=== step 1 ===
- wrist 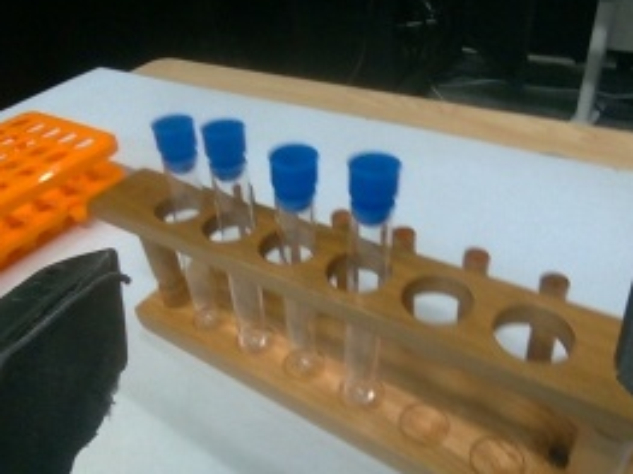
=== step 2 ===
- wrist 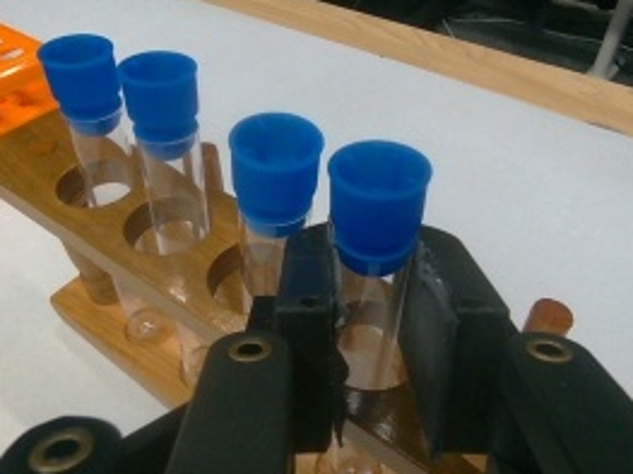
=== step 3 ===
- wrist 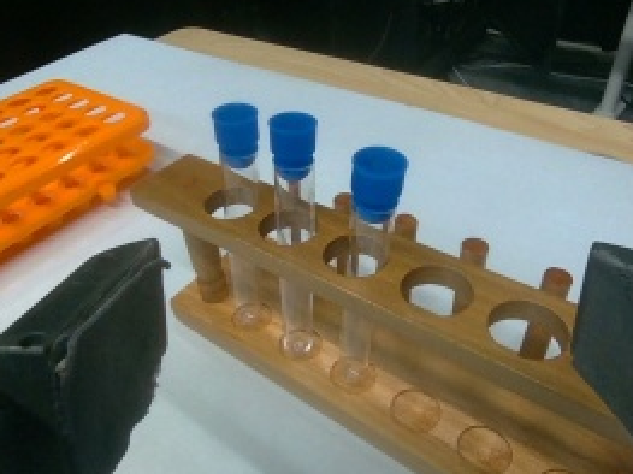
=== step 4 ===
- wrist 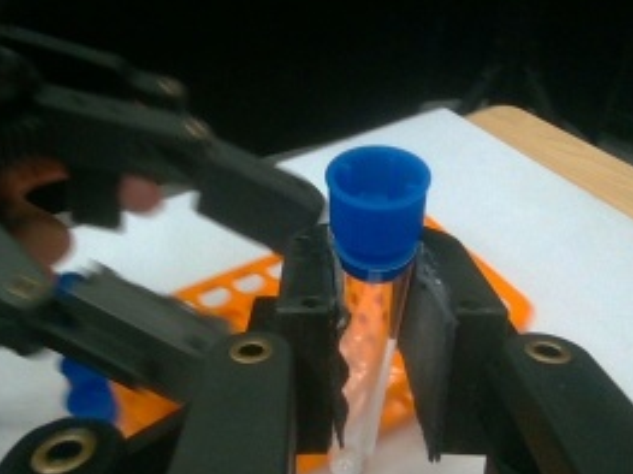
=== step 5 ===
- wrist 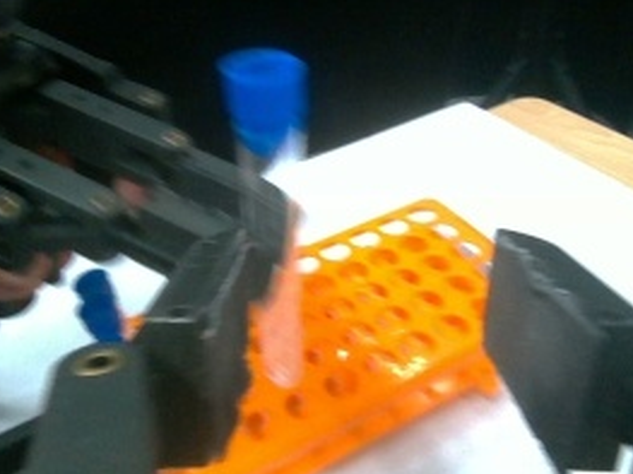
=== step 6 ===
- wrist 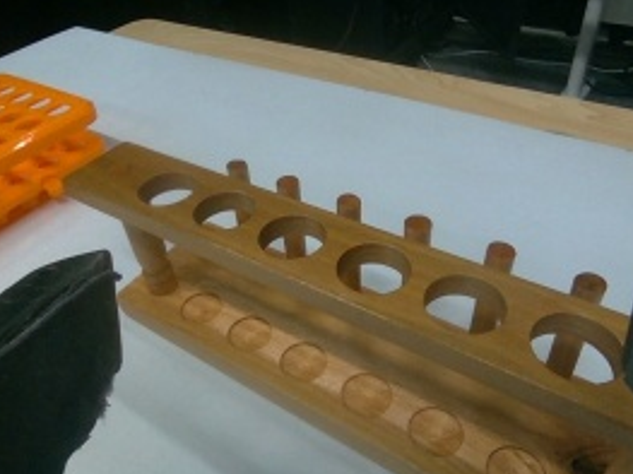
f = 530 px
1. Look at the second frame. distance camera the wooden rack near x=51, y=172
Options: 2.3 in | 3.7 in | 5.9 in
5.9 in
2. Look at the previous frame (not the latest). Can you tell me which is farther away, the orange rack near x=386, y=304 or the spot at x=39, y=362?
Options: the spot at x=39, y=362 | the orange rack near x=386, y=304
the spot at x=39, y=362
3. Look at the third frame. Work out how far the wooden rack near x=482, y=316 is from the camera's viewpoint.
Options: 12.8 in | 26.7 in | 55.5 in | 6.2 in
6.2 in
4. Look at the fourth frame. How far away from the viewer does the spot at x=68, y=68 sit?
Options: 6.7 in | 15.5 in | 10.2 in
6.7 in
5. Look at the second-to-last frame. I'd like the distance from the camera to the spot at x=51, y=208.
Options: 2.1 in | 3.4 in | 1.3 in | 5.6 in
5.6 in
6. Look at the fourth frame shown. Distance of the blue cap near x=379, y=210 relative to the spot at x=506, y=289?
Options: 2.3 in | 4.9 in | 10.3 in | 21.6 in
10.3 in
